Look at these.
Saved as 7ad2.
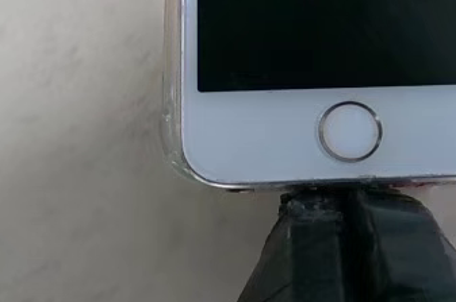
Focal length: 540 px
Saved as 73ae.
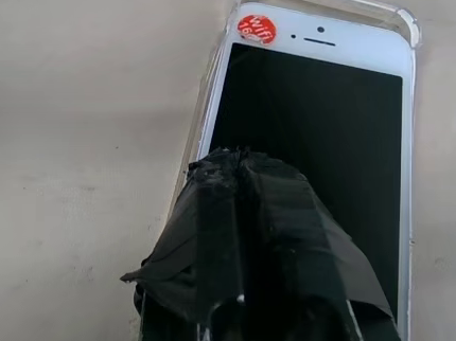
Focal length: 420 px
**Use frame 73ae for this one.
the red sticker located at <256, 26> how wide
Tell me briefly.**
Just about 1.1 cm.

